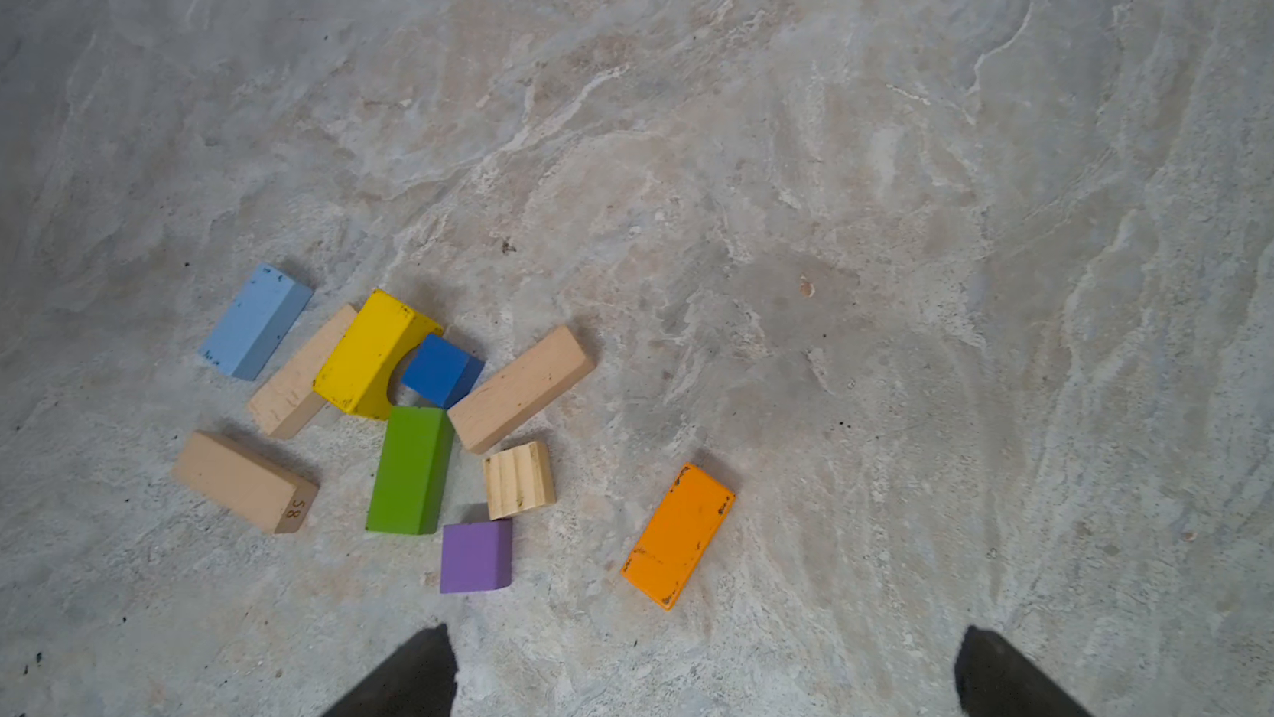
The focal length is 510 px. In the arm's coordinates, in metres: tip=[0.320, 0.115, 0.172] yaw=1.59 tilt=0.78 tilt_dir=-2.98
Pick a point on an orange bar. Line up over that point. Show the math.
Orange bar: pixel (670, 549)
Where the gripper would land: (742, 587)
Gap right in the image ~ -0.033 m
Gap up in the image ~ 0.017 m
Image right, in the arm's axes = (cos(yaw), sin(yaw)) = (cos(1.59), sin(1.59)) = (-0.019, 1.000)
Image up, in the arm's axes = (-sin(yaw), cos(yaw)) = (-1.000, -0.019)
Move = gap right * image right + gap up * image up = -0.033 * (-0.019, 1.000) + 0.017 * (-1.000, -0.019) = (-0.016, -0.033) m
Goal = tip + move = (0.320, 0.115) + (-0.016, -0.033) = (0.304, 0.082) m
Length of the move = sqrt((-0.016)**2 + (-0.033)**2) = 0.037 m
Already lined up (within 0.02 m)? 0.037 >= 0.02, so no
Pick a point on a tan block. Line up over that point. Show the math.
Tan block: pixel (226, 472)
Where the gripper would land: (742, 587)
Gap right in the image ~ -0.275 m
Gap up in the image ~ 0.054 m
Image right, in the arm's axes = (cos(yaw), sin(yaw)) = (cos(1.59), sin(1.59)) = (-0.019, 1.000)
Image up, in the arm's axes = (-sin(yaw), cos(yaw)) = (-1.000, -0.019)
Move = gap right * image right + gap up * image up = -0.275 * (-0.019, 1.000) + 0.054 * (-1.000, -0.019) = (-0.049, -0.276) m
Goal = tip + move = (0.320, 0.115) + (-0.049, -0.276) = (0.271, -0.161) m
Length of the move = sqrt((-0.049)**2 + (-0.276)**2) = 0.280 m
Already lined up (within 0.02 m)? 0.280 >= 0.02, so no
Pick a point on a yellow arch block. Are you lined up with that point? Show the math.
Yellow arch block: pixel (389, 328)
Where the gripper would land: (742, 587)
Gap right in the image ~ -0.180 m
Gap up in the image ~ 0.119 m
Image right, in the arm's axes = (cos(yaw), sin(yaw)) = (cos(1.59), sin(1.59)) = (-0.019, 1.000)
Image up, in the arm's axes = (-sin(yaw), cos(yaw)) = (-1.000, -0.019)
Move = gap right * image right + gap up * image up = -0.180 * (-0.019, 1.000) + 0.119 * (-1.000, -0.019) = (-0.116, -0.182) m
Goal = tip + move = (0.320, 0.115) + (-0.116, -0.182) = (0.204, -0.067) m
Length of the move = sqrt((-0.116)**2 + (-0.182)**2) = 0.216 m
Lined up (within 0.02 m)? 0.216 >= 0.02, so no
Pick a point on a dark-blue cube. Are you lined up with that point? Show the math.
Dark-blue cube: pixel (440, 373)
Where the gripper would land: (742, 587)
Gap right in the image ~ -0.157 m
Gap up in the image ~ 0.099 m
Image right, in the arm's axes = (cos(yaw), sin(yaw)) = (cos(1.59), sin(1.59)) = (-0.019, 1.000)
Image up, in the arm's axes = (-sin(yaw), cos(yaw)) = (-1.000, -0.019)
Move = gap right * image right + gap up * image up = -0.157 * (-0.019, 1.000) + 0.099 * (-1.000, -0.019) = (-0.096, -0.159) m
Goal = tip + move = (0.320, 0.115) + (-0.096, -0.159) = (0.224, -0.044) m
Length of the move = sqrt((-0.096)**2 + (-0.159)**2) = 0.186 m
Lined up (within 0.02 m)? 0.186 >= 0.02, so no
